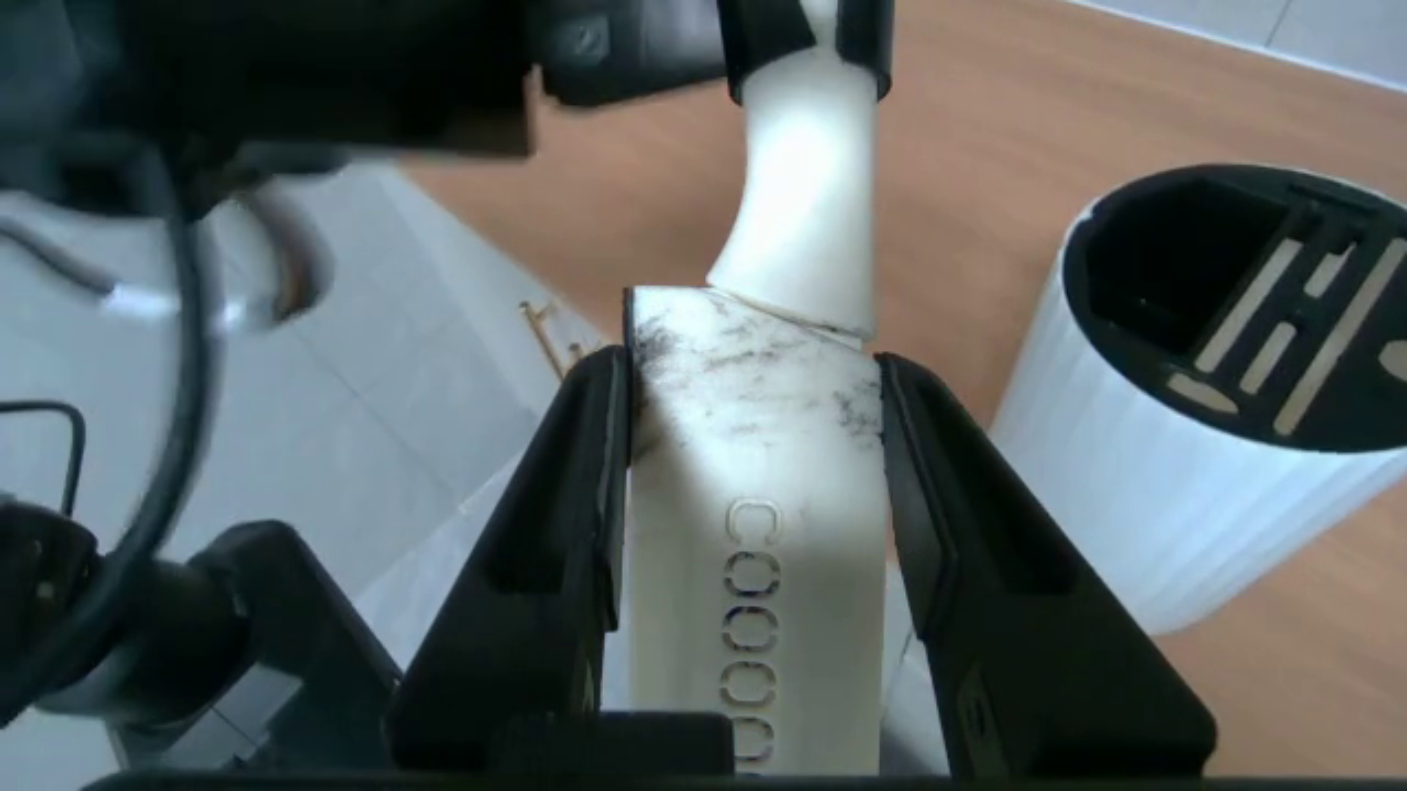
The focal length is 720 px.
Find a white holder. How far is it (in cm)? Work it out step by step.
Location: (1190, 484)
Edge pixels: (1108, 195), (1338, 519)
Size in pixels = √((1338 − 1108)² + (519 − 195)²) = 397 px
True size ≈ 15.6 cm
Depth = focal length × true size / size in pixels = 720 × 15.6 / 397 = 28.3 cm
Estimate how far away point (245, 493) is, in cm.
106.1
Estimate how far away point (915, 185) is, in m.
0.663
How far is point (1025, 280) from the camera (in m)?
0.572
